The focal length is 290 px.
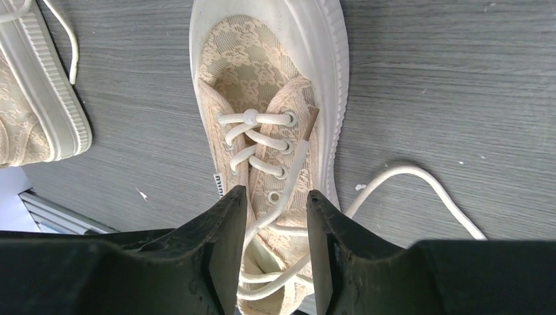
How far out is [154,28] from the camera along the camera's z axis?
0.238m

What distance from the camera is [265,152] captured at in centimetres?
17.2

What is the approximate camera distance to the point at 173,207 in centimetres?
35.3

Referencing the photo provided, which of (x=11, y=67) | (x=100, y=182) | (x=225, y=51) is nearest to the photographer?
(x=225, y=51)

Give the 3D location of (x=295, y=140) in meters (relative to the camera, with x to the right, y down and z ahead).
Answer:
(0.010, -0.009, 0.166)

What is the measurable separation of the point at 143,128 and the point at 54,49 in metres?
0.123

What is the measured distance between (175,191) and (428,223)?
0.260 metres

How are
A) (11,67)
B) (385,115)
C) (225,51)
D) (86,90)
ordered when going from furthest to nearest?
(86,90) > (11,67) > (385,115) > (225,51)

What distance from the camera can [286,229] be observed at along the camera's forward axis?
179mm

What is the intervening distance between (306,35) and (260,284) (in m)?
0.157

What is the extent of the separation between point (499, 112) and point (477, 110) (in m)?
0.010

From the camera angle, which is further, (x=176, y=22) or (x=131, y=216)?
(x=131, y=216)

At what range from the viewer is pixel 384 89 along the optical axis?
7.07 inches

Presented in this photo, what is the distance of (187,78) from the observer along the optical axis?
9.73 inches

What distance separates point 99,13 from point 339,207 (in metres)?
0.266

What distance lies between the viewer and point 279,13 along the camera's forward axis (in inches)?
5.41

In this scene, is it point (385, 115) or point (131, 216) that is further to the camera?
point (131, 216)

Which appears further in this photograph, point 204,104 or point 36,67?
point 36,67

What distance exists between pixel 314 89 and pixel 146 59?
0.178 meters

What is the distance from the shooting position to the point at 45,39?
0.298m

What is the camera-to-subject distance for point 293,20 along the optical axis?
13.8 cm

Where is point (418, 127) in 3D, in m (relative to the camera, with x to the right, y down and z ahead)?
(0.087, -0.019, 0.180)

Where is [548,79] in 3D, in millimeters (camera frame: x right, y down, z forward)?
(133, -38, 142)
